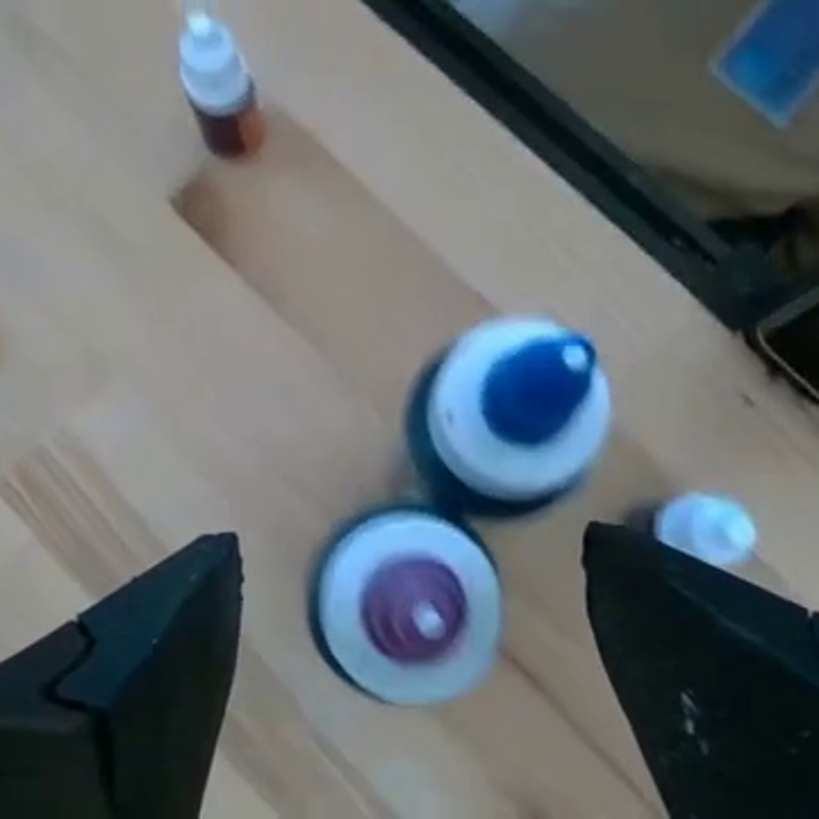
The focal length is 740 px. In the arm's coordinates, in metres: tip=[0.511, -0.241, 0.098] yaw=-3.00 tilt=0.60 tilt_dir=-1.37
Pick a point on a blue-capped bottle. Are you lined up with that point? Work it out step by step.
Blue-capped bottle: at (515, 410)
Where the gripper would land, going straight down: (408, 547)
Error right in the picture ≈ 0.013 m
Error up in the picture ≈ 0.015 m
Picture right, in the arm's axes = (cos(yaw), sin(yaw)) = (cos(-3.00), sin(-3.00)) = (-0.990, -0.141)
Picture up, in the arm's axes = (-sin(yaw), cos(yaw)) = (0.141, -0.990)
Move = error right × picture right + error up × picture up = 0.013 × (-0.990, -0.141) + 0.015 × (0.141, -0.990) = (-0.011, -0.017) m
Goal = tip + move = (0.511, -0.241) + (-0.011, -0.017) = (0.500, -0.258) m
Length of the move = √((-0.011)² + (-0.017)²) = 0.02025 m
Lined up (within 0.02 m)? 0.02025 ≥ 0.02, so no
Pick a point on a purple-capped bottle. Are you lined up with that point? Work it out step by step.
Purple-capped bottle: at (406, 604)
Where the gripper would land, going straight down: (408, 547)
Error right in the picture ≈ -0.001 m
Error up in the picture ≈ -0.009 m
Picture right, in the arm's axes = (cos(yaw), sin(yaw)) = (cos(-3.00), sin(-3.00)) = (-0.990, -0.141)
Picture up, in the arm's axes = (-sin(yaw), cos(yaw)) = (0.141, -0.990)
Move = error right × picture right + error up × picture up = -0.001 × (-0.990, -0.141) + (-0.009) × (0.141, -0.990) = (0.000, 0.009) m
Goal = tip + move = (0.511, -0.241) + (0.000, 0.009) = (0.511, -0.232) m
Length of the move = √(0.000² + 0.009²) = 0.009 m
Lined up (within 0.02 m)? 0.009 < 0.02, so yes
